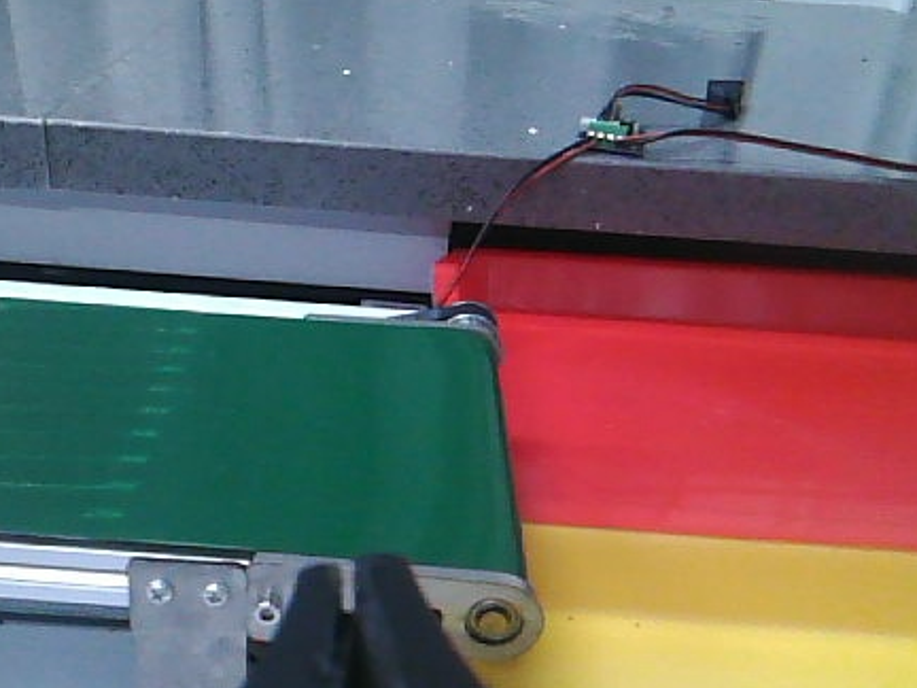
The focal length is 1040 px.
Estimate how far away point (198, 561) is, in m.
0.287
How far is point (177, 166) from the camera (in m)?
0.562
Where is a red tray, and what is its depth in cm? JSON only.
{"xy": [735, 402], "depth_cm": 51.1}
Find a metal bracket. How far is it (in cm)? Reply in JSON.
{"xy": [187, 610], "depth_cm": 29.2}
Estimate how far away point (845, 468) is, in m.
0.463
